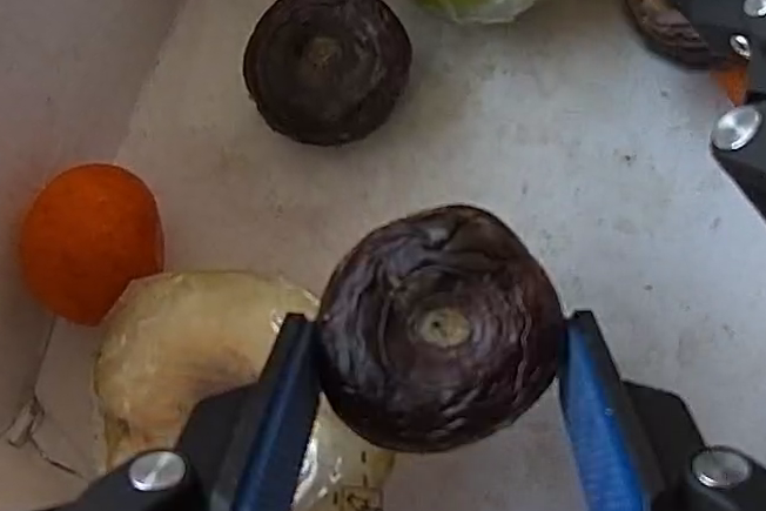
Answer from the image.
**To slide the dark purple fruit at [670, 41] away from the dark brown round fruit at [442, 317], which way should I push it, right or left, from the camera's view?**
Right.

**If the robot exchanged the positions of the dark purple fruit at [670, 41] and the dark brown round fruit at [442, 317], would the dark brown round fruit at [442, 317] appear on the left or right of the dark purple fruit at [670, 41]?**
Right.

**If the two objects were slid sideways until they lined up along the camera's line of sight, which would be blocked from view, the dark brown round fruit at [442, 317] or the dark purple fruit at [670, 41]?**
The dark purple fruit.

